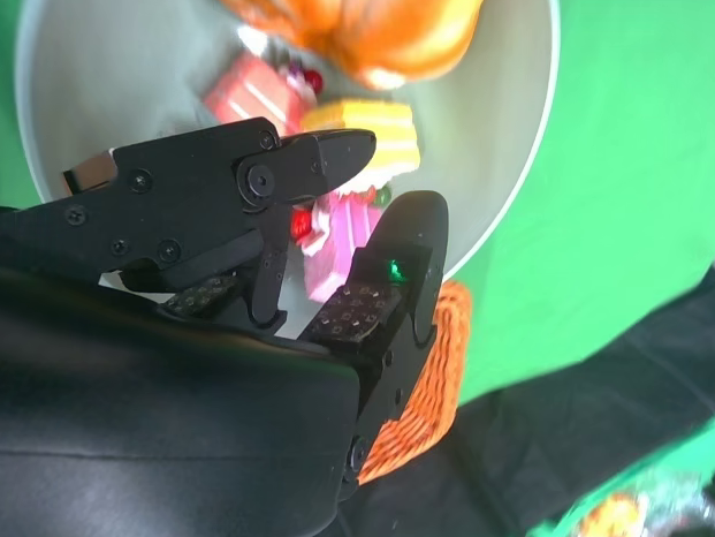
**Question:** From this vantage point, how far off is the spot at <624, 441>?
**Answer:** 0.802 metres.

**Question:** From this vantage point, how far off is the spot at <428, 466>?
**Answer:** 0.806 metres.

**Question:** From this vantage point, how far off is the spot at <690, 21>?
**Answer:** 0.334 metres.

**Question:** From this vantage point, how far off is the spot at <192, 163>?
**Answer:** 0.081 metres.

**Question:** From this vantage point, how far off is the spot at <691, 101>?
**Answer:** 0.392 metres.

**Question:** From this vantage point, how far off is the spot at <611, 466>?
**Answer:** 0.779 metres.

